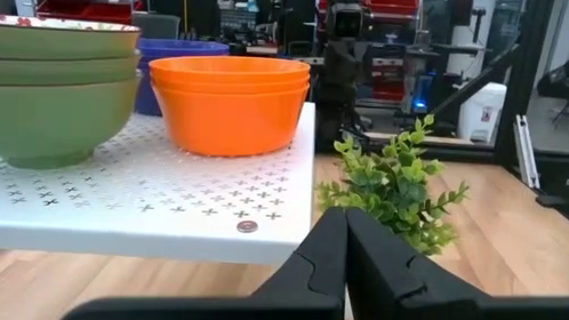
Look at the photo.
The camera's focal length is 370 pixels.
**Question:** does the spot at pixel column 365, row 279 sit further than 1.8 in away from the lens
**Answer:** Yes

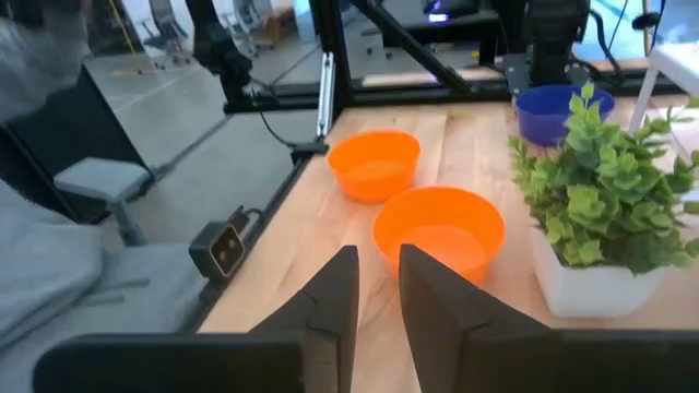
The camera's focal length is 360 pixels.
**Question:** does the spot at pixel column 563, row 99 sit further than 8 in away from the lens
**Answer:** Yes

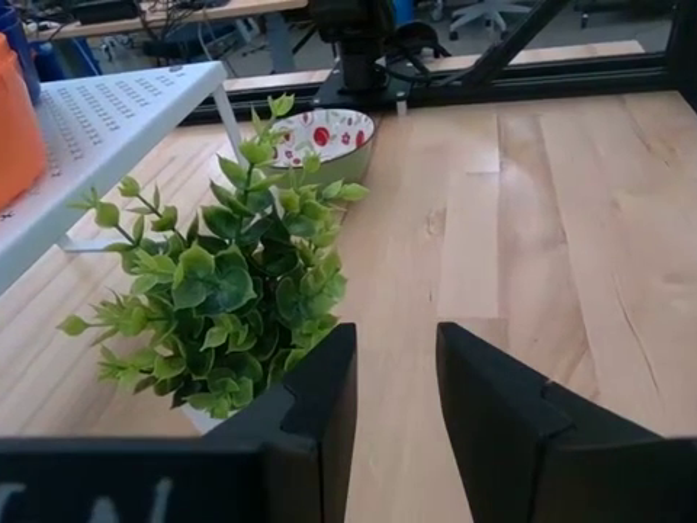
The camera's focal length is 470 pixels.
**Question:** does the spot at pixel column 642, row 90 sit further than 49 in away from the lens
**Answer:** No

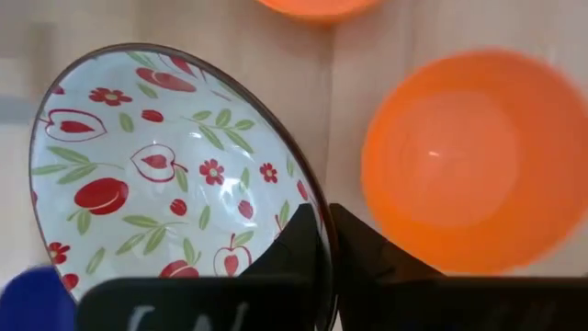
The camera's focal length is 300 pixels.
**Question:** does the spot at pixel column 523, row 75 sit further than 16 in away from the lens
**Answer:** No

